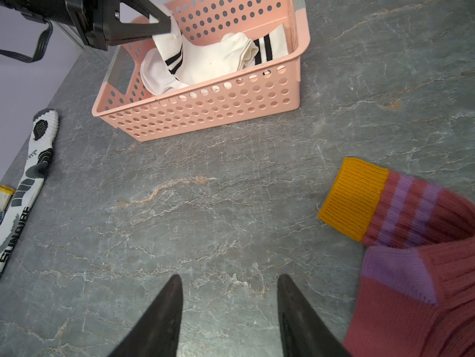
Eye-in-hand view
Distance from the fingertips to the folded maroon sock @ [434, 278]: 160 millimeters.
